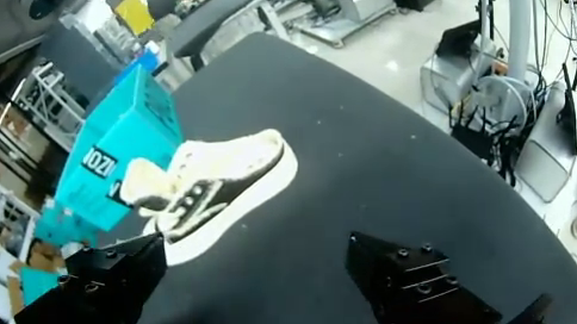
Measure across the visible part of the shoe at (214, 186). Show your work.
Actual span ≈ 12.5 cm
Edges: (182, 145), (239, 217)
Span in the image = √((239 - 182)² + (217 - 145)²) = 92 px
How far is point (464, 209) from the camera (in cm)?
18.8
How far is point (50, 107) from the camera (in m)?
3.071
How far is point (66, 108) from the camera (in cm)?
316.6
